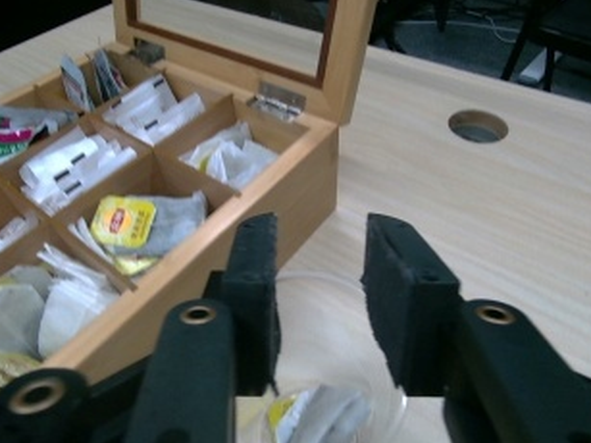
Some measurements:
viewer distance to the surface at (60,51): 0.511 m
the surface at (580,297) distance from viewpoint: 0.251 m
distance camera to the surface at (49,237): 0.211 m
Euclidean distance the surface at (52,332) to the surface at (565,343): 0.265 m
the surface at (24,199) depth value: 0.224 m
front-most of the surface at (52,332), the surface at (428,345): The surface at (428,345)
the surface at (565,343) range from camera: 0.232 m
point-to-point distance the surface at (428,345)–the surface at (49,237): 0.203 m
